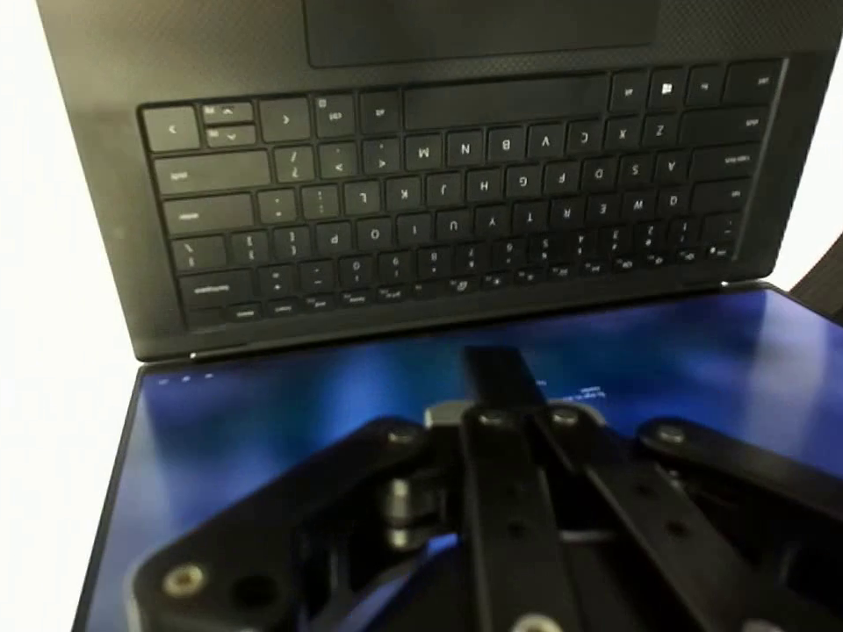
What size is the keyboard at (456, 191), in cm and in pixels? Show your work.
Real size ≈ 28.7 cm
Edge pixels: (161, 218), (756, 165)
Size in pixels = sqrt((756 - 161)^2 + (218 - 165)^2) = 597 px
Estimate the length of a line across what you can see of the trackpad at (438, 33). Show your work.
Real size ≈ 15.1 cm
Edge pixels: (307, 33), (654, 33)
Size in pixels = 654 - 307 = 347 px
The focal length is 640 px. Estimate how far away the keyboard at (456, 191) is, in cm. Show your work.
Depth = focal length * real size / size in pixels = 640 * 28.7 / 597 = 30.8 cm
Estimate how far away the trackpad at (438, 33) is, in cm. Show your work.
Depth = focal length * real size / size in pixels = 640 * 15.1 / 347 = 27.9 cm
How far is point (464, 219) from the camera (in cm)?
30.3
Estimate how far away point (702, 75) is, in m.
0.29
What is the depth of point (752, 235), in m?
0.34
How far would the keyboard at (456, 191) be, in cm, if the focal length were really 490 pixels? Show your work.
Depth = focal length * real size / size in pixels = 490 * 28.7 / 597 = 23.6 cm
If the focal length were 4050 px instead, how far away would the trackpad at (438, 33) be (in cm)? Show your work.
Depth = focal length * real size / size in pixels = 4050 * 15.1 / 347 = 176.2 cm
